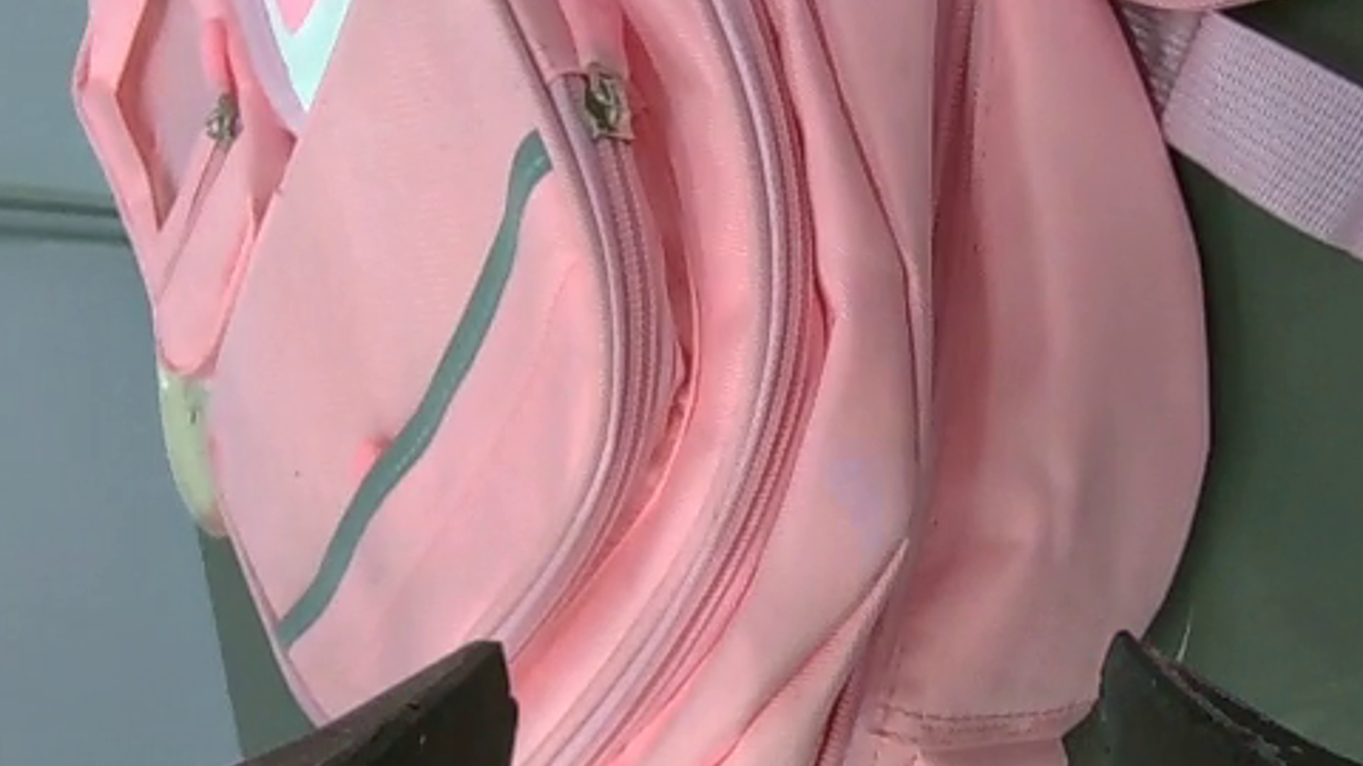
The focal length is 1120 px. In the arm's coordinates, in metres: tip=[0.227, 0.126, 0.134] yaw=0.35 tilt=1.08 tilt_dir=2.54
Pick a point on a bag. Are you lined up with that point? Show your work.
Bag: pixel (663, 236)
Spot straight below the gripper: (1244, 585)
Offset right in the image: about -0.068 m
Offset up in the image: about 0.068 m
Image right, in the arm's axes = (cos(yaw), sin(yaw)) = (cos(0.35), sin(0.35)) = (0.939, 0.343)
Image up, in the arm's axes = (-sin(yaw), cos(yaw)) = (-0.343, 0.939)
Move = offset right * image right + offset up * image up = -0.068 * (0.939, 0.343) + 0.068 * (-0.343, 0.939) = (-0.087, 0.041) m
New position = tip + move = (0.227, 0.126) + (-0.087, 0.041) = (0.140, 0.167) m
Length of the move = sqrt((-0.087)^2 + 0.041^2) = 0.096 m
Lined up (within 0.02 m)? 0.096 >= 0.02, so no
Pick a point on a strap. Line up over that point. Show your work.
Strap: pixel (1321, 151)
Spot straight below the gripper: (1244, 585)
Offset right in the image: about 0.016 m
Offset up in the image: about 0.086 m
Image right, in the arm's axes = (cos(yaw), sin(yaw)) = (cos(0.35), sin(0.35)) = (0.939, 0.343)
Image up, in the arm's axes = (-sin(yaw), cos(yaw)) = (-0.343, 0.939)
Move = offset right * image right + offset up * image up = 0.016 * (0.939, 0.343) + 0.086 * (-0.343, 0.939) = (-0.014, 0.086) m
New position = tip + move = (0.227, 0.126) + (-0.014, 0.086) = (0.213, 0.212) m
Length of the move = sqrt((-0.014)^2 + 0.086^2) = 0.087 m
Lined up to begin with (within 0.02 m)? 0.087 >= 0.02, so no
